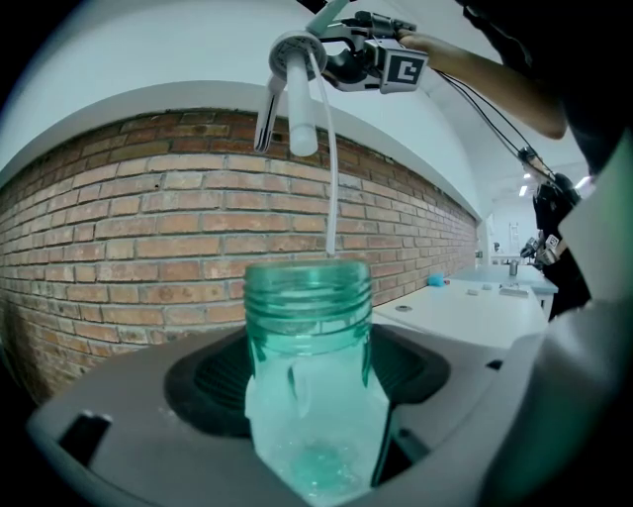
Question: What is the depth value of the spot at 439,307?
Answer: Roughly 49 cm.

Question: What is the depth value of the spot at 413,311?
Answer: Roughly 49 cm.

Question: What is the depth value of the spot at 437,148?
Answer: Roughly 73 cm.

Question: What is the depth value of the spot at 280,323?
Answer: Roughly 5 cm.

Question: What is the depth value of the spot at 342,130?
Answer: Roughly 44 cm.

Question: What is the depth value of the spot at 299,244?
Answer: Roughly 44 cm.

